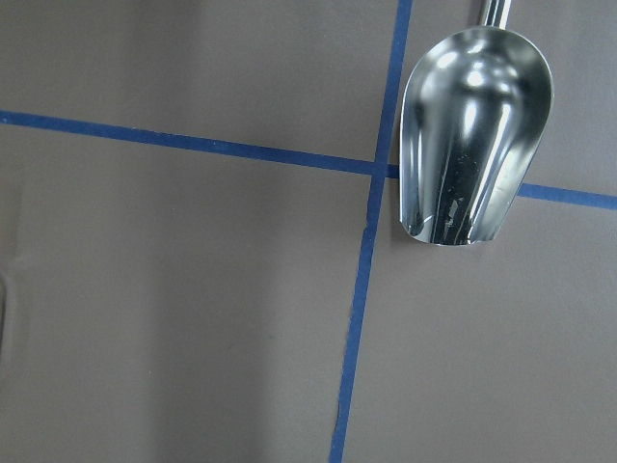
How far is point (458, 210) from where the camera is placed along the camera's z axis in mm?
311

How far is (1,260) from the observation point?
1.123 feet

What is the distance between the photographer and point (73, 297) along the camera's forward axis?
0.343 metres

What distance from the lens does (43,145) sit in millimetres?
339

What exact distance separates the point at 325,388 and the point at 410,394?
65mm

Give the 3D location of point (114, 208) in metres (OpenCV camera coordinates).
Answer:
(-0.149, -0.016, 0.339)

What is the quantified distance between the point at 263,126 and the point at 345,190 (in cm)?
7.8

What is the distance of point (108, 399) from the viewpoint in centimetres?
34.5

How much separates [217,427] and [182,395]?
0.036 m

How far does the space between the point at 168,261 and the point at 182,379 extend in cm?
9.2

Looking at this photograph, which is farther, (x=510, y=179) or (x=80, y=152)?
(x=80, y=152)

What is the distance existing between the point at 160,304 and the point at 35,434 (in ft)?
0.474

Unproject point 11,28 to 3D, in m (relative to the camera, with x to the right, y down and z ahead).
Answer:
(-0.227, -0.153, 0.336)

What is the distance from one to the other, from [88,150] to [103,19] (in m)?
0.099

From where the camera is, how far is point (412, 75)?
0.979 feet

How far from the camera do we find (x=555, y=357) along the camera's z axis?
338mm

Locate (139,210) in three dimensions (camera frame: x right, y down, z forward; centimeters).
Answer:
(-13.0, -1.5, 33.9)

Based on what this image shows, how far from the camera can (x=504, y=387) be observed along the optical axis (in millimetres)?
339

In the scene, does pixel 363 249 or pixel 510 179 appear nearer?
pixel 510 179

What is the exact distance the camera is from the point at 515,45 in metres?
0.282
